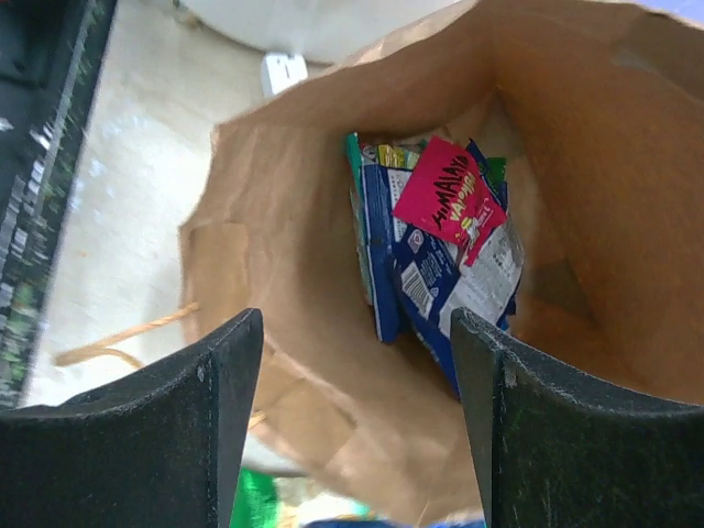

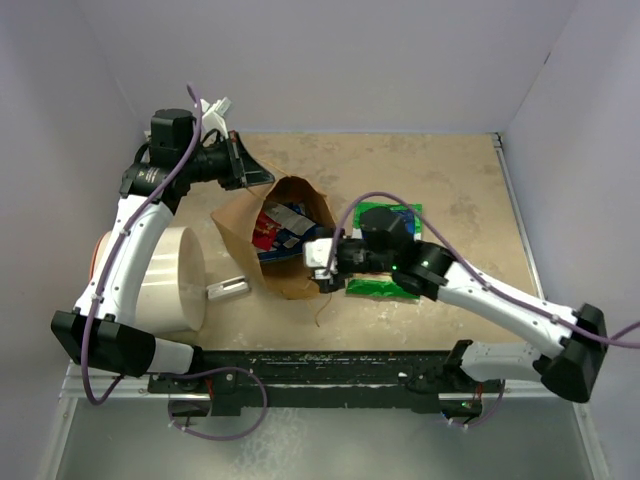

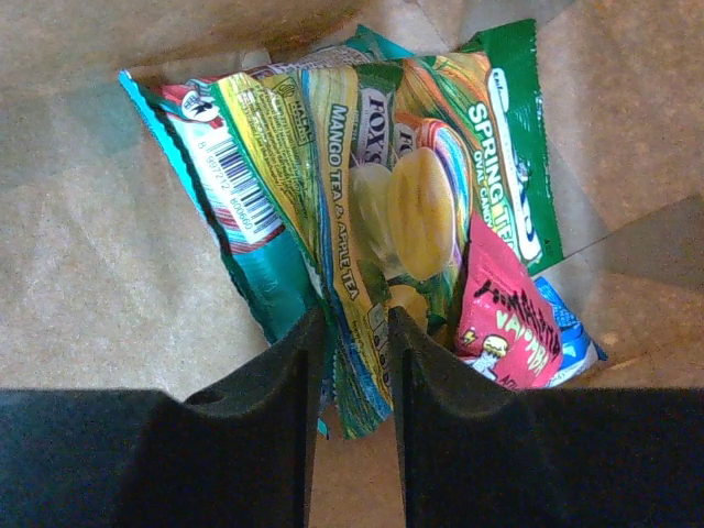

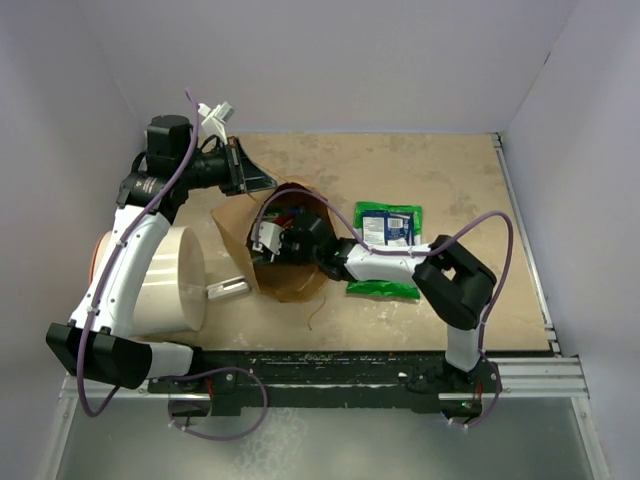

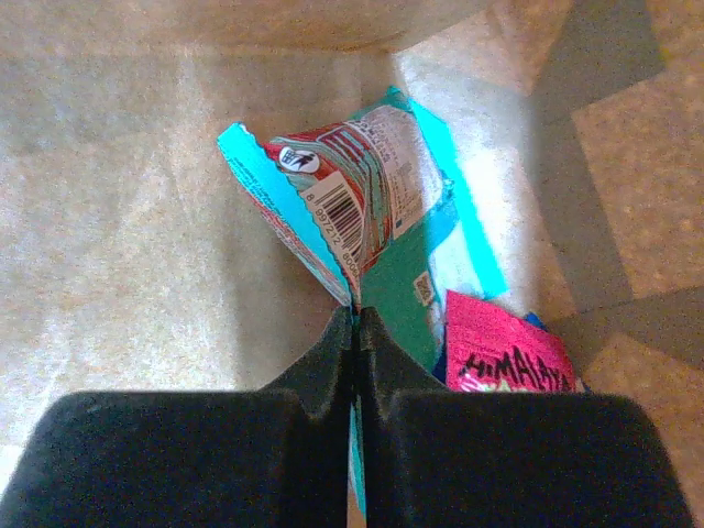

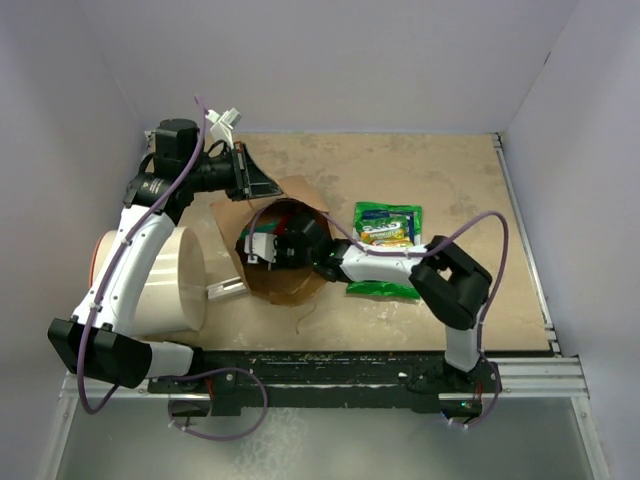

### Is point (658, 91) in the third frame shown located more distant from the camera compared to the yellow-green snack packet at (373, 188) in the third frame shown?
yes

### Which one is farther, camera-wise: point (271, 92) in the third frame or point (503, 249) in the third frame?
I'd go with point (503, 249) in the third frame.

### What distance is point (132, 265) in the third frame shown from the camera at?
It's 5.2 in away.

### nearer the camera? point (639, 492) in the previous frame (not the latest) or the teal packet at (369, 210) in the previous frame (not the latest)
Point (639, 492) in the previous frame (not the latest) is closest.

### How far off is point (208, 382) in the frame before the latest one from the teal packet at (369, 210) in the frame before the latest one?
approx 4.2 in

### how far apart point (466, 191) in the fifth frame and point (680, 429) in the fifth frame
Roughly 6.7 in in a straight line.

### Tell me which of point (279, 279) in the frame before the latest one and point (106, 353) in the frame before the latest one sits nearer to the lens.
I'd say point (106, 353) in the frame before the latest one.

